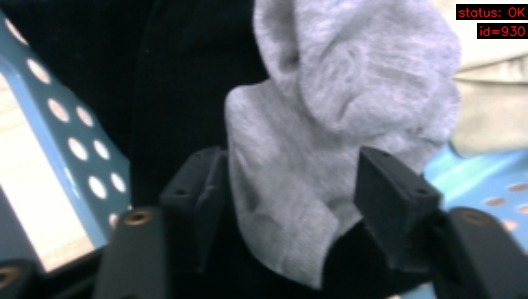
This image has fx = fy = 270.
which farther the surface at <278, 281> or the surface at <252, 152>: The surface at <278, 281>
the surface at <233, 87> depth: 12.7 cm
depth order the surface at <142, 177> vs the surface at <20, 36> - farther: The surface at <142, 177>
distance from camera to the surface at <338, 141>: 10.0 cm
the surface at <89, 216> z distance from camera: 8.2 cm
